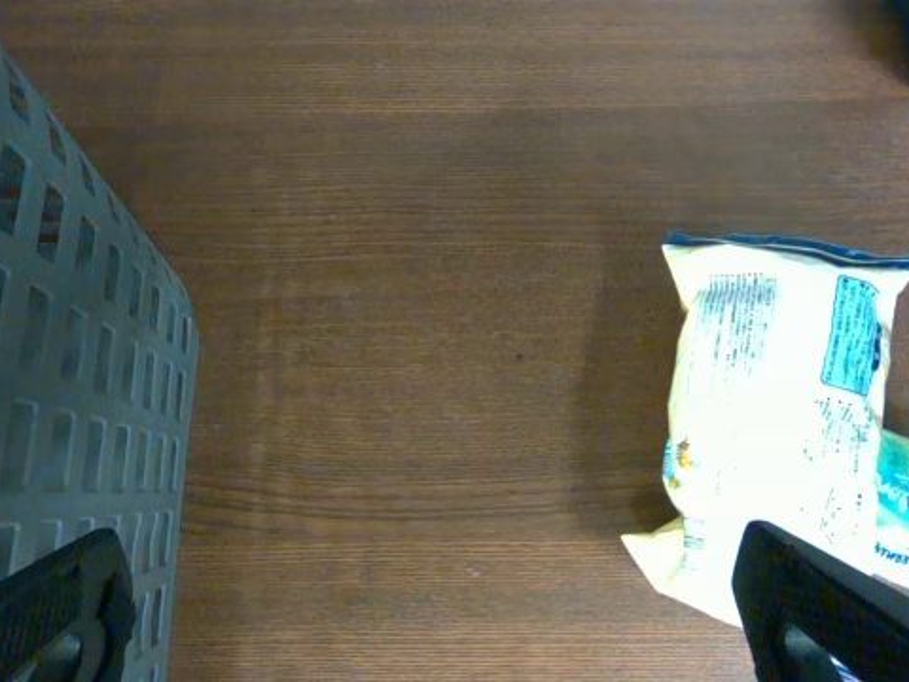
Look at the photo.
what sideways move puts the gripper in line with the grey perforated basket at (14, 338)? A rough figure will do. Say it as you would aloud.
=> Left five inches.
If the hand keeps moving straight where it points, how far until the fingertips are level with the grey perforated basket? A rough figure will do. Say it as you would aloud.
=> Four inches.
